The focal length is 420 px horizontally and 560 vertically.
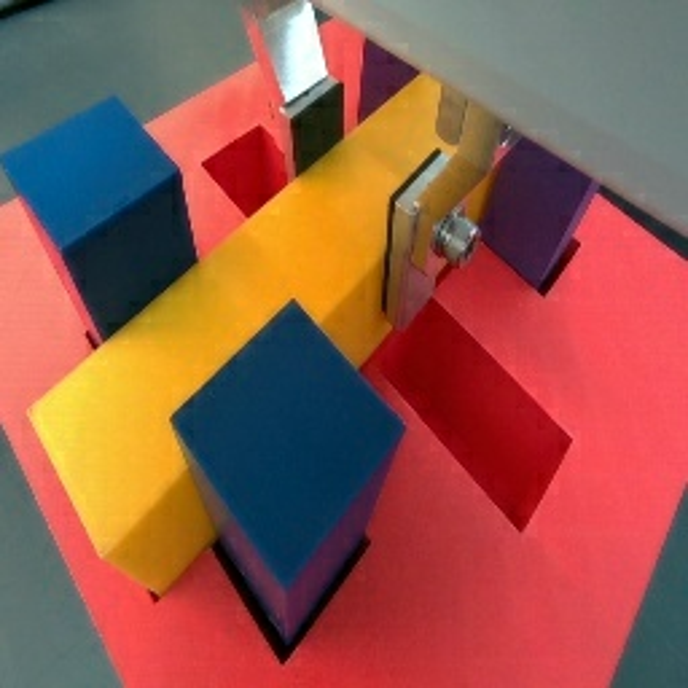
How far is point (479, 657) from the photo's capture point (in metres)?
0.11

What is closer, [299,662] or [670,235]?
[299,662]

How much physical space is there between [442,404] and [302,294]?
3.77 inches

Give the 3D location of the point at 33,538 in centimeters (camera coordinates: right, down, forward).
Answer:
(-11.9, 5.7, 16.3)

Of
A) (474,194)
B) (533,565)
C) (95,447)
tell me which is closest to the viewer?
(95,447)

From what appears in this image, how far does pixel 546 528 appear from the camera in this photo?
12.5cm

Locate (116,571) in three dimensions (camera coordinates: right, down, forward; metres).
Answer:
(-0.059, 0.046, 0.111)

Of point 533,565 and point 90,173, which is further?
point 533,565

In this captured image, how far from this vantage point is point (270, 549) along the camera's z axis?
6.4cm

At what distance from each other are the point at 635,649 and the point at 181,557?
176mm

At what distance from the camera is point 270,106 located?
0.665 feet

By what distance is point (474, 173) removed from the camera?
0.341 ft

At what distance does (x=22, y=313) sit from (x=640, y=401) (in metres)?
0.22

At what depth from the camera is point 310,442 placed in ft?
0.23

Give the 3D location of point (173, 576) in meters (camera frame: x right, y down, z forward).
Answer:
(-0.043, 0.046, 0.109)

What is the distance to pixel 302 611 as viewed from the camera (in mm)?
87

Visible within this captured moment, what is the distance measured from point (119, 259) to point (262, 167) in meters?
0.13

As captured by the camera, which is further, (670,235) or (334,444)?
(670,235)

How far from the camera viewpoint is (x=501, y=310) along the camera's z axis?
0.525 feet

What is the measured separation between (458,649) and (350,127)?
16.7 centimetres

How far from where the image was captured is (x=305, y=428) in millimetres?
72

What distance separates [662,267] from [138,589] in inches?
8.44

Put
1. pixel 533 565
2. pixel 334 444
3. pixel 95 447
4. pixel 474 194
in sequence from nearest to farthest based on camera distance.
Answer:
pixel 334 444 < pixel 95 447 < pixel 533 565 < pixel 474 194
